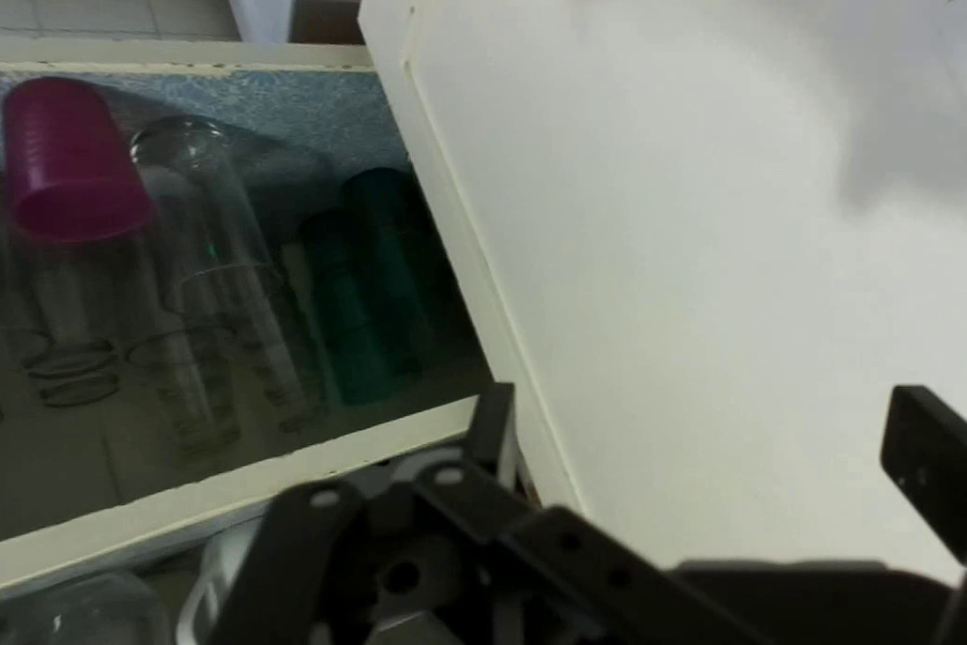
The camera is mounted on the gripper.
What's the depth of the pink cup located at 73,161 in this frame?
approximately 420 mm
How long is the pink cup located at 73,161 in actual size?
approximately 104 mm
